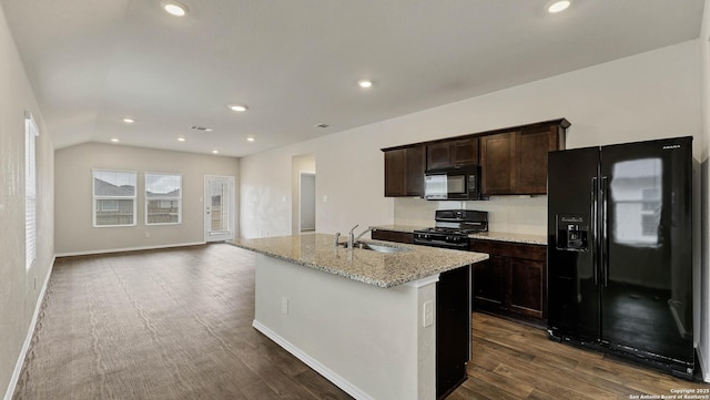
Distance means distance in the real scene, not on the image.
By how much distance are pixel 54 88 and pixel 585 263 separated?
5.22m

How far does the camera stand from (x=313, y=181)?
1013 cm

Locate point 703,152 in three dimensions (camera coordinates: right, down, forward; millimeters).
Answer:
(2643, -361, 2459)

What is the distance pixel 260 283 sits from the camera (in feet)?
10.2

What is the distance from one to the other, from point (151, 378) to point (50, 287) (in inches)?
143

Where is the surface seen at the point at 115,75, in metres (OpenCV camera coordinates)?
(-2.44, -1.27, 3.32)

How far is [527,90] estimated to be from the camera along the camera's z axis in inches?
144

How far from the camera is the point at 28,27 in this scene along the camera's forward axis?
6.81 ft

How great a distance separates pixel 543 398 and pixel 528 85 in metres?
3.09

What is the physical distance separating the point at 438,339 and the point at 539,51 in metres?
2.61

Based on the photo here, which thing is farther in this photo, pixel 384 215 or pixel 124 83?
pixel 384 215

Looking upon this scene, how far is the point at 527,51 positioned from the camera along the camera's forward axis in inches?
113

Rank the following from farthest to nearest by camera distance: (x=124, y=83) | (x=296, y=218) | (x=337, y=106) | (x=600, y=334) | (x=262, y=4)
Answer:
(x=296, y=218) → (x=337, y=106) → (x=124, y=83) → (x=600, y=334) → (x=262, y=4)

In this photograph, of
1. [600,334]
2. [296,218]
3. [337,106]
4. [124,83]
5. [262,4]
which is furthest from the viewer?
[296,218]

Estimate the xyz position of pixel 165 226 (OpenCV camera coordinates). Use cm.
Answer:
(-486, 68, 834)

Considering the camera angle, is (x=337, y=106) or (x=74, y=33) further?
(x=337, y=106)

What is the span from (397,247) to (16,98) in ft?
10.1

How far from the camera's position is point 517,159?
3445 millimetres

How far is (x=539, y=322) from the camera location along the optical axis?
319 centimetres

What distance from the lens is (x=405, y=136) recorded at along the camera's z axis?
16.3ft

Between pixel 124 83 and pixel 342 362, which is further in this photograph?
pixel 124 83

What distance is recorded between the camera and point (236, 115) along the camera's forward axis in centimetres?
494

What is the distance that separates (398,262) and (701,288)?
7.66ft
